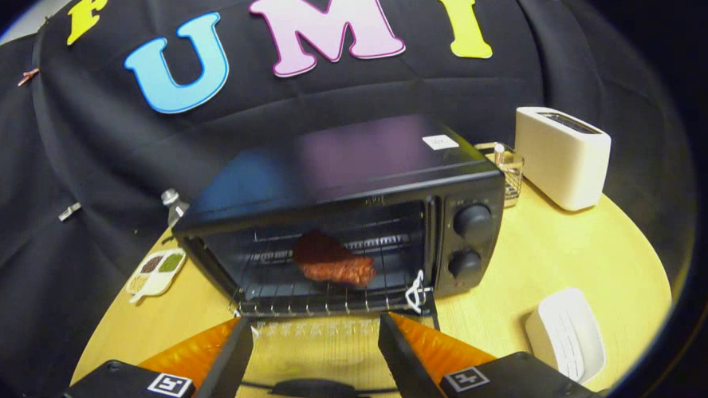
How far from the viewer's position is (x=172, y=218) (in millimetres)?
349

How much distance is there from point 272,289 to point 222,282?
7.7 centimetres

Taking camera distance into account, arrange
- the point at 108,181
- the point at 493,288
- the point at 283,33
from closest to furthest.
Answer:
the point at 493,288, the point at 283,33, the point at 108,181

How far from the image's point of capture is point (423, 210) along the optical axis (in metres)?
0.21

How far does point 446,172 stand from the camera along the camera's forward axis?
0.20 m

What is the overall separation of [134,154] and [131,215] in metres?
0.27

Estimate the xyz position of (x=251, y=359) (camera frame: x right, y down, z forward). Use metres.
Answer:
(-0.117, 0.226, 0.244)

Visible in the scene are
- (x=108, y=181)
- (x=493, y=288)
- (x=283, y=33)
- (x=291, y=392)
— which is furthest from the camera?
(x=108, y=181)

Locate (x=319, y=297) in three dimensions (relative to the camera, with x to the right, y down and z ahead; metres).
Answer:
(-0.038, 0.132, 0.285)

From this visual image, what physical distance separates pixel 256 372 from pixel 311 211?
0.24m

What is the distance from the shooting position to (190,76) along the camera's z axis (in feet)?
1.77

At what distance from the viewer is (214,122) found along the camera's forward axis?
627mm

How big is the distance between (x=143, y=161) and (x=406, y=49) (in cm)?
87.2

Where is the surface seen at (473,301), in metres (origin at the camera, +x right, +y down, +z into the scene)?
(0.145, 0.131, 0.262)

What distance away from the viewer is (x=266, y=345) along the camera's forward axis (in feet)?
0.86

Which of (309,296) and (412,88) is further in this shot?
(412,88)

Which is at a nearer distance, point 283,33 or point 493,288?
point 493,288

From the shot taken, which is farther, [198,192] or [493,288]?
[198,192]

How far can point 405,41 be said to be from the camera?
56.6cm

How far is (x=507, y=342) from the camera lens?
19.9 cm

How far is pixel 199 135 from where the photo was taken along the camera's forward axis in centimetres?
63.7

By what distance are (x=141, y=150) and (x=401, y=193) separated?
0.83 meters

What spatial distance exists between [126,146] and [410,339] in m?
0.94
